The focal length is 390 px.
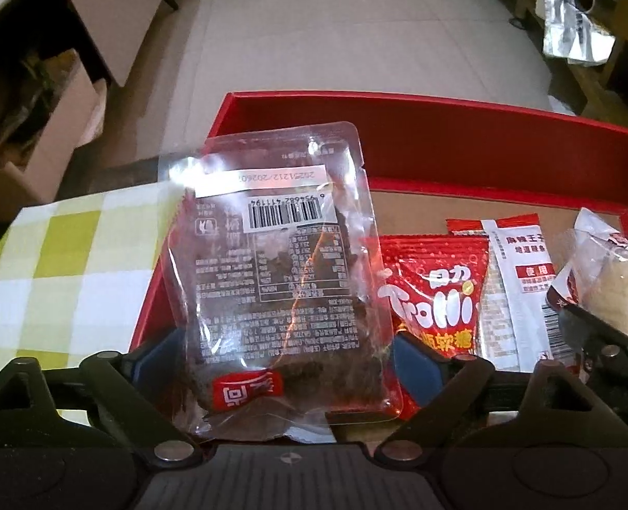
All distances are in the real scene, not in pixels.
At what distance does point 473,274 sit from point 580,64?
1.984 ft

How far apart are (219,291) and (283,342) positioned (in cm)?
3.0

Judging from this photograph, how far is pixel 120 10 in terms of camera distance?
570 millimetres

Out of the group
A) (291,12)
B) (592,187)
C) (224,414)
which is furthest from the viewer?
(291,12)

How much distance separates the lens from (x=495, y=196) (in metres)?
0.22

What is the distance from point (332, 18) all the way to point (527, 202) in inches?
31.64

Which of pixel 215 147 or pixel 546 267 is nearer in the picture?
pixel 215 147

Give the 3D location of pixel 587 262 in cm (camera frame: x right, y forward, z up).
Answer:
(15.7, 18.0, -0.5)

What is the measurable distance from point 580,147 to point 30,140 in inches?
25.11

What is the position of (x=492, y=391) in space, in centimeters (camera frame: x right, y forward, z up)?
(4.6, 8.7, -3.5)

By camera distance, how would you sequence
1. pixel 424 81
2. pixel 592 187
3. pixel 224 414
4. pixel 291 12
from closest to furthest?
pixel 224 414 → pixel 592 187 → pixel 424 81 → pixel 291 12

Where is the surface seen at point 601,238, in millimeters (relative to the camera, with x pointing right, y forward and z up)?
(174, 185, 9)

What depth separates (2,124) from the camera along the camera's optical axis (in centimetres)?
40.5

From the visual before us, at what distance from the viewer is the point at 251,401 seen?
0.410 ft

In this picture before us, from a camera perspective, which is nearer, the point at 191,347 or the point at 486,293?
the point at 191,347

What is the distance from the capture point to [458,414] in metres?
0.07

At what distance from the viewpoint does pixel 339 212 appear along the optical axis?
0.504 ft

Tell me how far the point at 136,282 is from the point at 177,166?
99 mm

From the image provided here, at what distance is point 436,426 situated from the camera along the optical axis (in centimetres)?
6.8

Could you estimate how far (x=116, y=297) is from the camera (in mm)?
218

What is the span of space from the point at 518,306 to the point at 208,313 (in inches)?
5.86

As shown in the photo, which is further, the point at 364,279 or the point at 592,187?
the point at 592,187

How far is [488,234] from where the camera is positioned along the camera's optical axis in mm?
203
